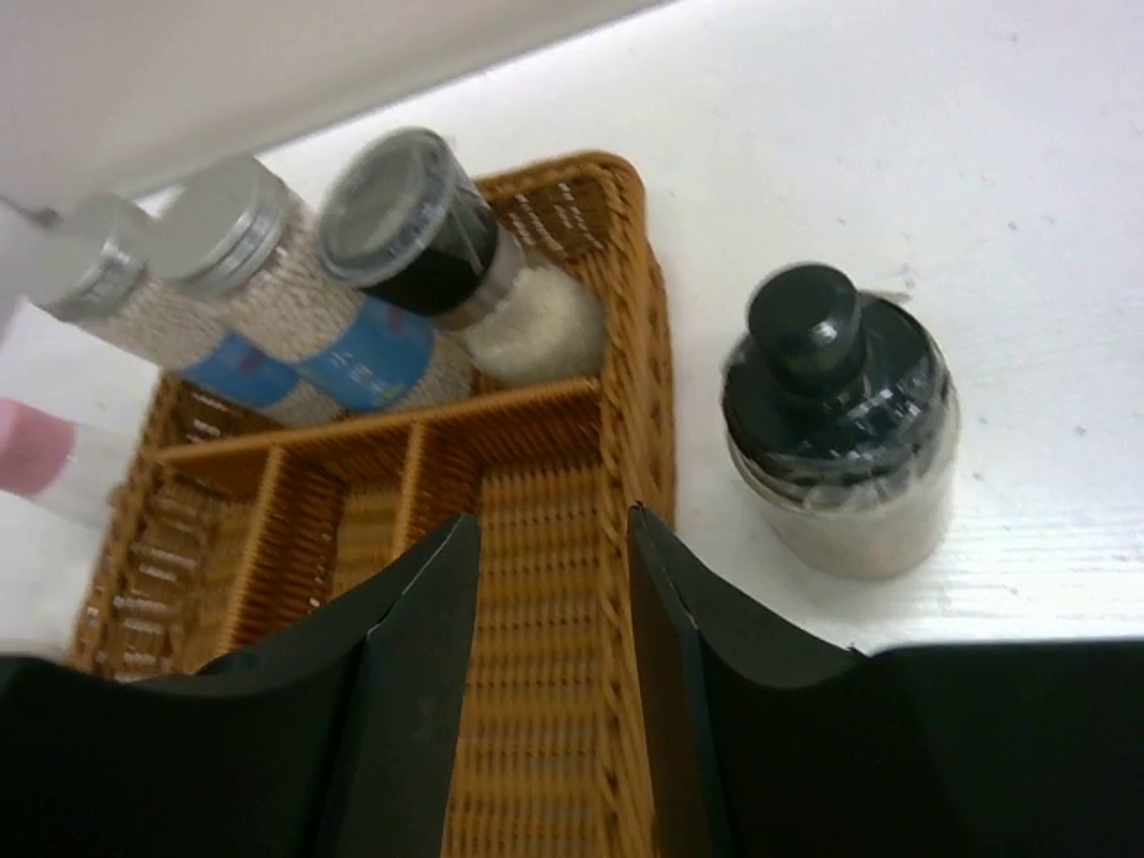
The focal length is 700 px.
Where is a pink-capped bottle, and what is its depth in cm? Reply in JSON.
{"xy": [65, 465], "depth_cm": 37.9}
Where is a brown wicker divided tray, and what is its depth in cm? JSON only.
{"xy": [542, 760], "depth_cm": 27.6}
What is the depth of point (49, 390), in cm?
57.7
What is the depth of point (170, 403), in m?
0.391
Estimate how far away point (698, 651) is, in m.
0.075
